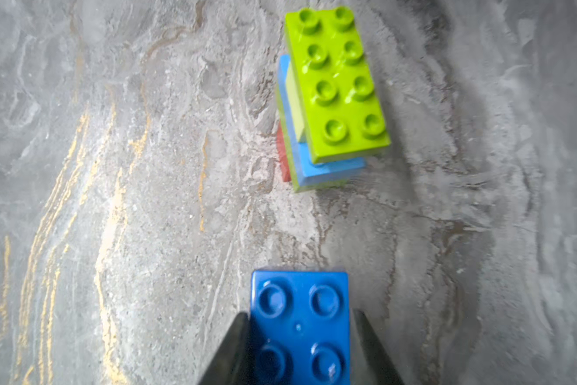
In the real world, how long is the wide lime green brick near (342, 111)?

6.4 centimetres

What's the minimum gripper opening that fits around the wide lime green brick near (342, 111)?

3.1 centimetres

